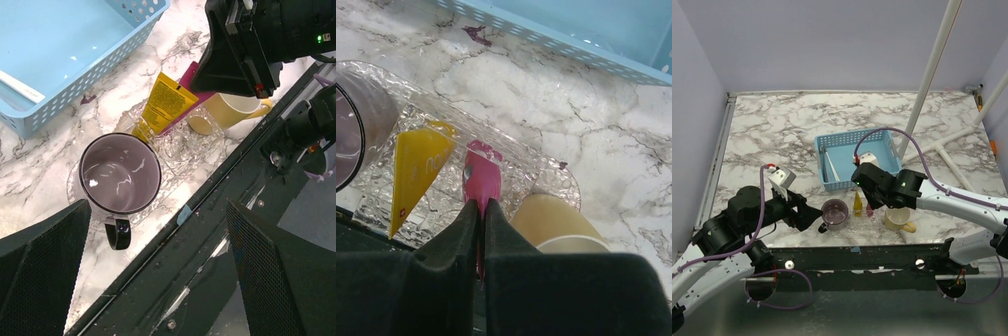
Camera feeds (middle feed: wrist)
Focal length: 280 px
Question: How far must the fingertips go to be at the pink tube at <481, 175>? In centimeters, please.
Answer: 2.6 centimeters

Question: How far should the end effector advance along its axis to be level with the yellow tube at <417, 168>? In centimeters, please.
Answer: 1.1 centimeters

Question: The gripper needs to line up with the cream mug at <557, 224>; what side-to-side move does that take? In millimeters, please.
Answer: 50 millimeters to the right

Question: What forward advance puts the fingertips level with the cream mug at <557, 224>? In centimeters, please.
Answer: 1.6 centimeters

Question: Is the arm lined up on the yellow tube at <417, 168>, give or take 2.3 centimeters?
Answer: No

